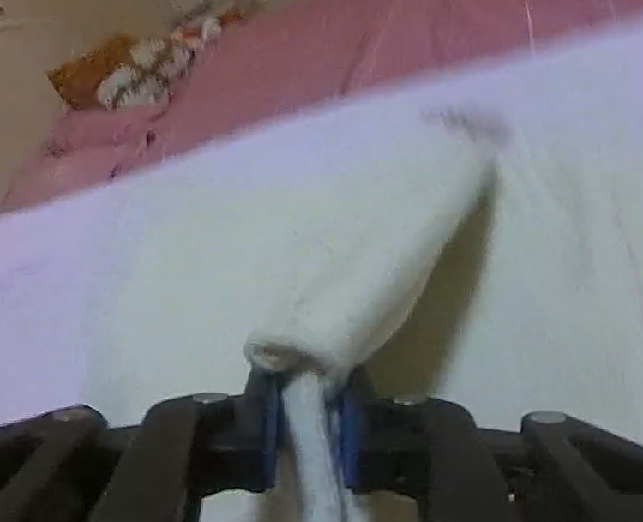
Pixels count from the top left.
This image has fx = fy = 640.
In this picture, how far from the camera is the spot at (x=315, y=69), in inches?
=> roughly 54.7 in
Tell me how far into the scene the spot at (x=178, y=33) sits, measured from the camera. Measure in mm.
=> roughly 2190 mm
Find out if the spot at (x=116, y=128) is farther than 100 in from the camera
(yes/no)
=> no
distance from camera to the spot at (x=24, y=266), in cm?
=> roughly 45.6 cm
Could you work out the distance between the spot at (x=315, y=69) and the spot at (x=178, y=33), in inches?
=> roughly 40.6 in
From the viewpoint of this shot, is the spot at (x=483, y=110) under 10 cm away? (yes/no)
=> no
